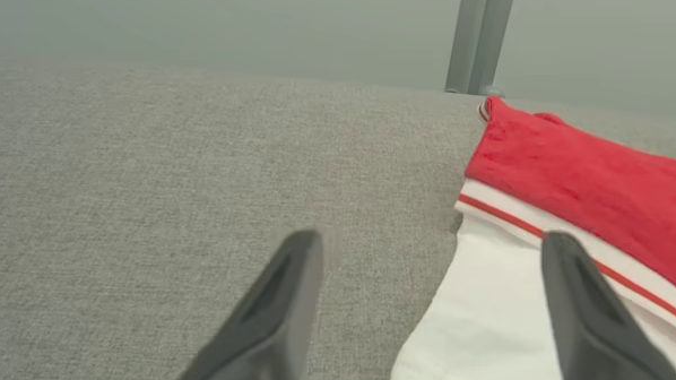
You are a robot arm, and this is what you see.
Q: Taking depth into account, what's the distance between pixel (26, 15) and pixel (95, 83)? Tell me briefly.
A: Approximately 15.8 inches.
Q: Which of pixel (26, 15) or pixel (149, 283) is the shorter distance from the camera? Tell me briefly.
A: Closer: pixel (149, 283)
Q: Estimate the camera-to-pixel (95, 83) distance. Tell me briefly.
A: Its depth is about 15.2 inches.
